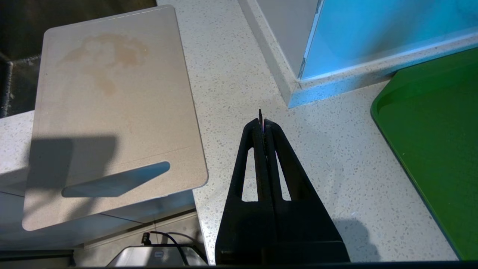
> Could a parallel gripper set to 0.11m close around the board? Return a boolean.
false
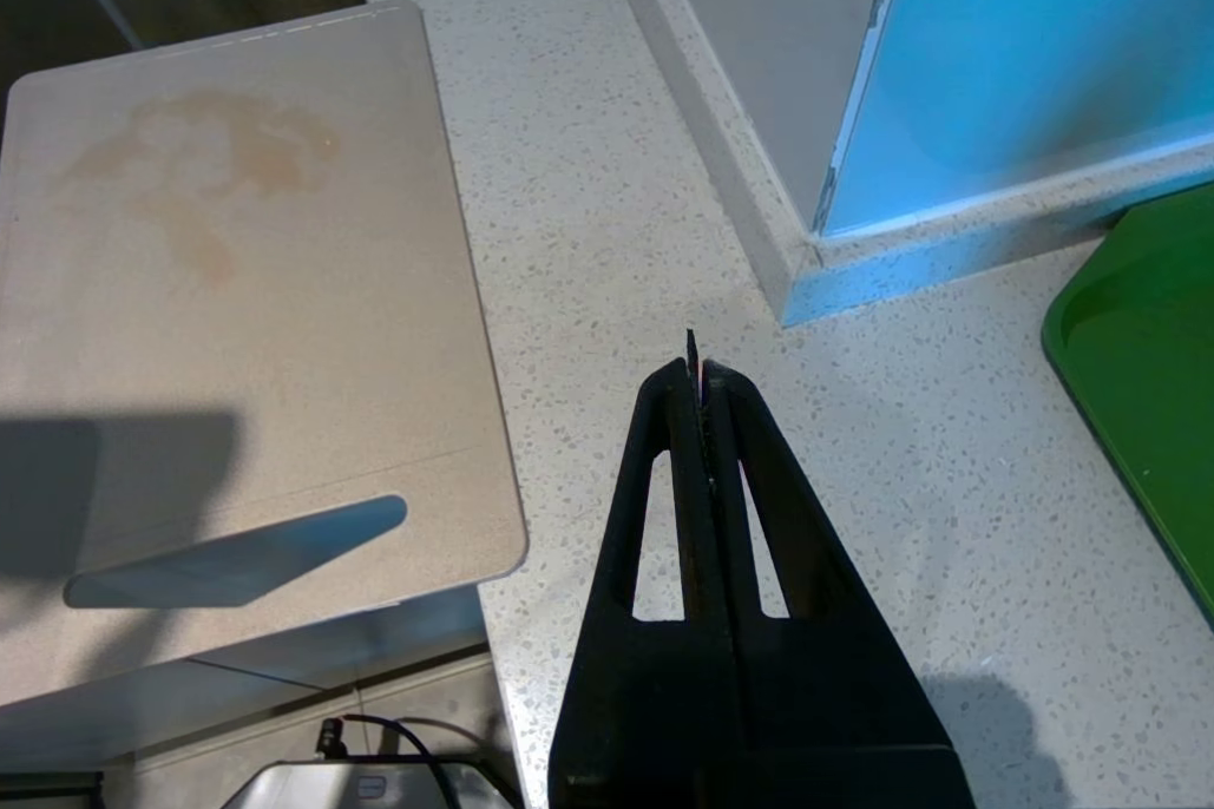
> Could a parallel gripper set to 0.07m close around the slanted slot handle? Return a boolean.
true
